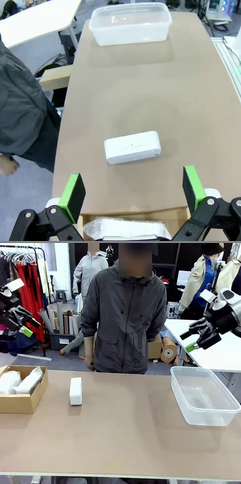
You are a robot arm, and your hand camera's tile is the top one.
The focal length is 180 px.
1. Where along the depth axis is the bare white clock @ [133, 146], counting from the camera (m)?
0.426 m
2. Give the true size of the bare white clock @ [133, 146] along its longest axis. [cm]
13.1 cm
